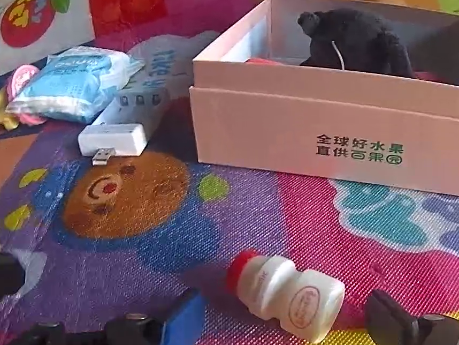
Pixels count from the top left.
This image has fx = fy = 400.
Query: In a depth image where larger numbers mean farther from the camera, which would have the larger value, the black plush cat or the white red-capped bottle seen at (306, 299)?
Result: The black plush cat
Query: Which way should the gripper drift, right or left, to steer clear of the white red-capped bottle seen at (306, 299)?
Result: Left
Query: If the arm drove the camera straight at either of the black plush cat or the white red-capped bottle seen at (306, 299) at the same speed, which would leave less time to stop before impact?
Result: The white red-capped bottle
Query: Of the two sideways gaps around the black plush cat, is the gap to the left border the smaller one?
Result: No
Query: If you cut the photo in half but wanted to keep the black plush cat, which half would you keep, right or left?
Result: Right
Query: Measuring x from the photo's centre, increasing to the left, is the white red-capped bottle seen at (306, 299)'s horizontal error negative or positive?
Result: Negative
